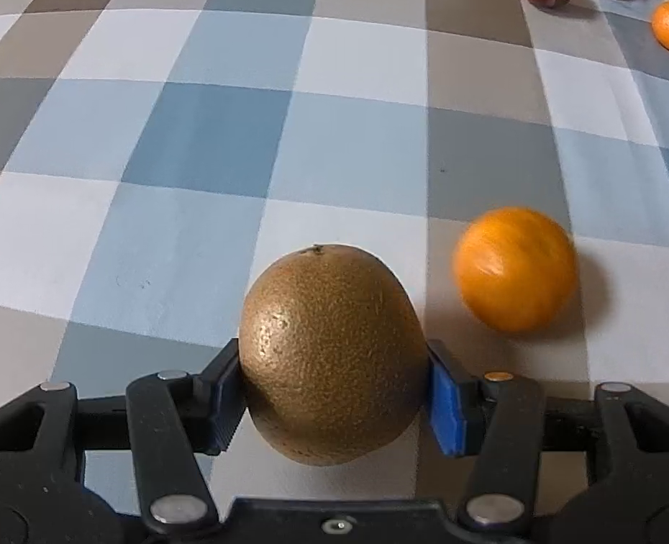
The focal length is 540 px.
Pixel x=506, y=35 is at a depth of 10.9 inches.
The 3D distance between pixel x=19, y=178 and pixel x=391, y=111 comes to 6.9 inches.
The vector from pixel x=624, y=214 to pixel x=506, y=35 has a length of 5.1 inches.
